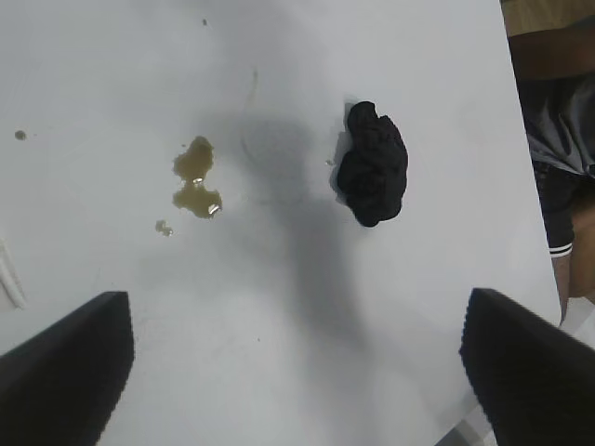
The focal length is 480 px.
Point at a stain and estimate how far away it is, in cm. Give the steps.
Location: (192, 164)
Opposite edges: (197, 137), (197, 216)
Apparent size = 216 − 137 = 79 px
Real size ≈ 6.3 cm
Distance from the camera = focal length × real size / apparent size = 480 × 6.3 / 79 = 38.3 cm
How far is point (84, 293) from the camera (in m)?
0.334
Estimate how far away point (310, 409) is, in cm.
44.4
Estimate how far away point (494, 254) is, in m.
0.631
